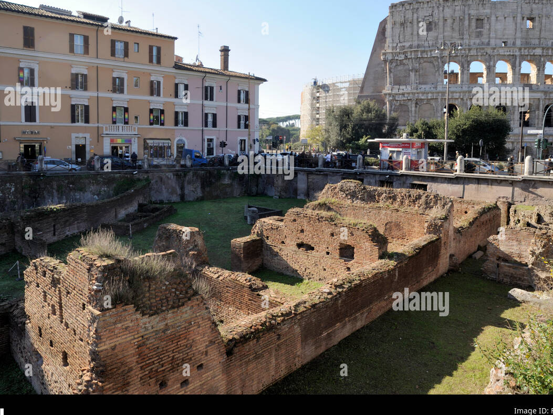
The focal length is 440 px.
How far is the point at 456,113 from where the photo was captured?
46.1 m

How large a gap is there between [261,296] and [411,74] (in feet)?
187

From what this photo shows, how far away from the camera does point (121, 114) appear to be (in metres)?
36.5

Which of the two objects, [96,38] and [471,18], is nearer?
[96,38]

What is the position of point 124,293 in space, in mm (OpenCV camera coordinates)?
(-1912, 1075, 5513)

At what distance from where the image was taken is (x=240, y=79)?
43.9 meters

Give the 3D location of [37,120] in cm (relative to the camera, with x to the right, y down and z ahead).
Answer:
(-1809, -656, 3251)

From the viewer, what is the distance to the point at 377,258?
12.3 meters

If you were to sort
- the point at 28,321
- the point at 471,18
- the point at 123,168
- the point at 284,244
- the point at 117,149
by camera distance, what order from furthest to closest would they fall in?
the point at 471,18 > the point at 117,149 > the point at 123,168 > the point at 284,244 > the point at 28,321

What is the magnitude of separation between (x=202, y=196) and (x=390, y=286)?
2223 cm

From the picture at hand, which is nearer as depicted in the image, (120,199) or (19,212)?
(19,212)

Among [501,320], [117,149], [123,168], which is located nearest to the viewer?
[501,320]

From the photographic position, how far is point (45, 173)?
81.7 ft

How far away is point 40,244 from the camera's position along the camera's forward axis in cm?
1606

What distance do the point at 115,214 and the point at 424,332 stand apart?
17.5 m

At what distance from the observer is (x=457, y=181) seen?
2724 centimetres

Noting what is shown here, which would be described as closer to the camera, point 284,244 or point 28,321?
point 28,321

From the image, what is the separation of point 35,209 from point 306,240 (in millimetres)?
11670

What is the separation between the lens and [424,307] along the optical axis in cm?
1204

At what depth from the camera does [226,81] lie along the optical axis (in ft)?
141

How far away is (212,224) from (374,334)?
44.1 feet

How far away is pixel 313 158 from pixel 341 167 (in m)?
2.33

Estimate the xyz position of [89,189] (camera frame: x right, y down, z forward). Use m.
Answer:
(-11.38, -1.11, 26.45)
